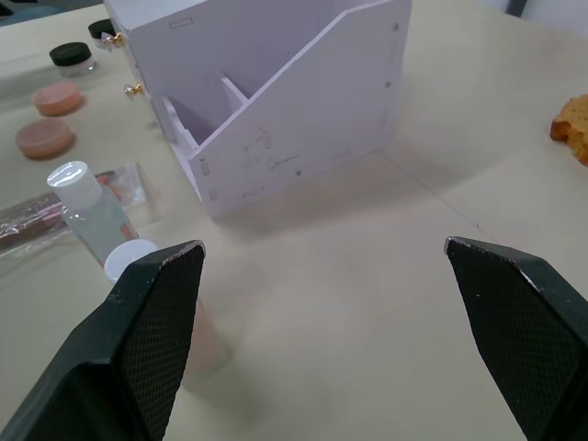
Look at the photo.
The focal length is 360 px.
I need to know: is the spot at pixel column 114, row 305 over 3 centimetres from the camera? Yep
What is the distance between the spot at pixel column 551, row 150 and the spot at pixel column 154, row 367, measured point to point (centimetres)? Straight line: 41.9 centimetres.
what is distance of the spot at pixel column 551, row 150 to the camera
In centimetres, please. 36.2 centimetres, roughly.
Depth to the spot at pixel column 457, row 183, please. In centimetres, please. Looks like 33.6 centimetres.
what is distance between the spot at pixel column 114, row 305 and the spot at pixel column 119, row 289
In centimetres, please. I get 0.4 centimetres.
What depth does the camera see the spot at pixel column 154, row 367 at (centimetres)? About 6.6 centimetres.
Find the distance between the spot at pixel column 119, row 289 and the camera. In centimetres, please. 6.7 centimetres from the camera.
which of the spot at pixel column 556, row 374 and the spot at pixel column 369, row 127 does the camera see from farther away The spot at pixel column 369, row 127.
